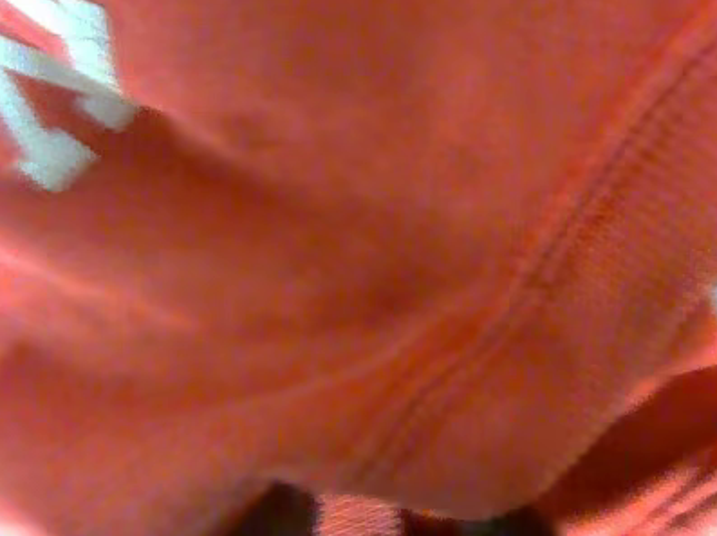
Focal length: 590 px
[request] How far left or right of the fingertips is the cloth seen at [298, 222]?
[reply] left 1.3 centimetres
[request] What is the remaining forward travel for the fingers to reach the cloth seen at [298, 222]?
[reply] 1.3 centimetres
[request] In the gripper's own coordinates, how far up or down is the cloth seen at [298, 222] from its approach axis?
a) up 4.2 centimetres b) down 4.2 centimetres
[reply] a
